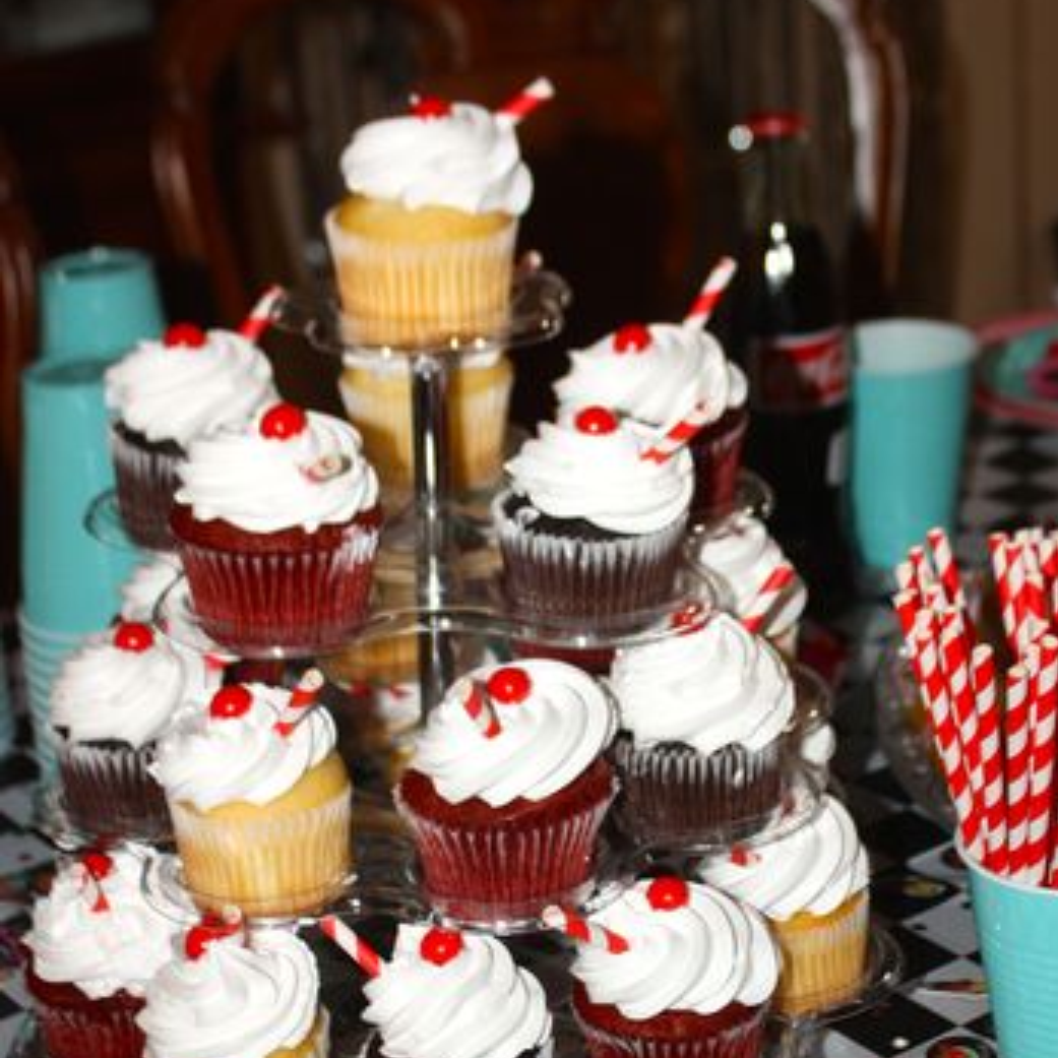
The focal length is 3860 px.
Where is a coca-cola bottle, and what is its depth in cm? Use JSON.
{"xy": [794, 355], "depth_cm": 146.7}
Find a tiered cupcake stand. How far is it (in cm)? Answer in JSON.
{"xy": [388, 885], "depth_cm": 117.6}
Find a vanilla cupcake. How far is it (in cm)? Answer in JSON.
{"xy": [239, 1047], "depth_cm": 113.4}
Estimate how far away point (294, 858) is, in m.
1.18
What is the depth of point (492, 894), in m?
1.15
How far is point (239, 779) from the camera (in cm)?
115.7
